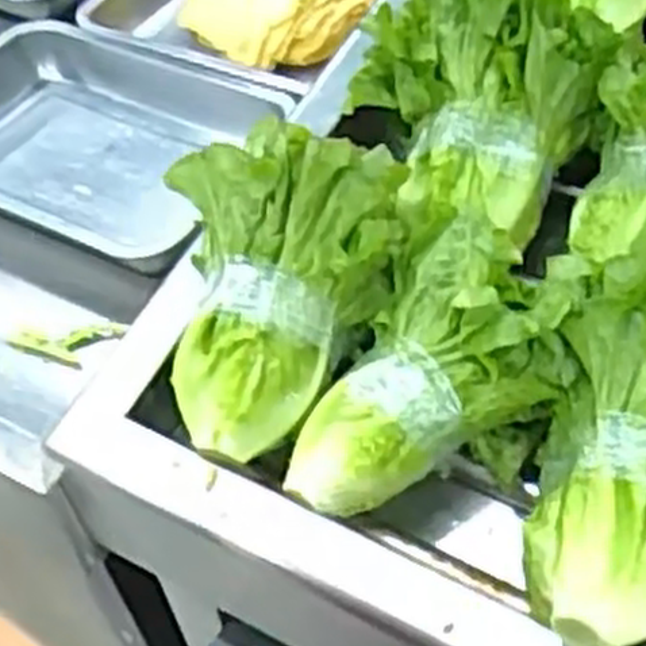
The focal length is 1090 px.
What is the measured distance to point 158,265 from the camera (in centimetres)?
84.0

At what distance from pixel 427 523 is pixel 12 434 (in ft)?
0.89

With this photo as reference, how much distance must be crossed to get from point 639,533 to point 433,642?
0.12m

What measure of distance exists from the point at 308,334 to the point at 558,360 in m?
0.14

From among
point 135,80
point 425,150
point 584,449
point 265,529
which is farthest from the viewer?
point 135,80

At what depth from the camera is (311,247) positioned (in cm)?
61.4

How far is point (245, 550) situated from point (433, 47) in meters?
0.32

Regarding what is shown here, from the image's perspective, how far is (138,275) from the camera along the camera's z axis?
0.86 meters

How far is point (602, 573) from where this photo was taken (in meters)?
0.49

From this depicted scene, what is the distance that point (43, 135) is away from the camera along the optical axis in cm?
99.7

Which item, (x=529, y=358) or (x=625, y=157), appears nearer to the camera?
(x=529, y=358)

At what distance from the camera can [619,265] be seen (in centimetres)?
55.9

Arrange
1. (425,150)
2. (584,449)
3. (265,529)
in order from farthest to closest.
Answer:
(425,150)
(265,529)
(584,449)

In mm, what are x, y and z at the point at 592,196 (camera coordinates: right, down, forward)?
(158, -74, 631)

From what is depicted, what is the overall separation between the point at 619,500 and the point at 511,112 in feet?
0.84

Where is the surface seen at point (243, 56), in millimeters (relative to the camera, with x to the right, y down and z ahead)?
(-71, -243, 1015)

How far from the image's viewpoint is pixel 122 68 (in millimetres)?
1016

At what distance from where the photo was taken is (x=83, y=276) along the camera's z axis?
893mm

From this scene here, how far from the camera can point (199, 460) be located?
608 mm

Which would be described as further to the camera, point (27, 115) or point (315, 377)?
point (27, 115)

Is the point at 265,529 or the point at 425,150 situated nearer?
the point at 265,529

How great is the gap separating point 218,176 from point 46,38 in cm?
47.1

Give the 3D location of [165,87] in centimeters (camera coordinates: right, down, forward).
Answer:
(-13.8, -20.9, 99.3)
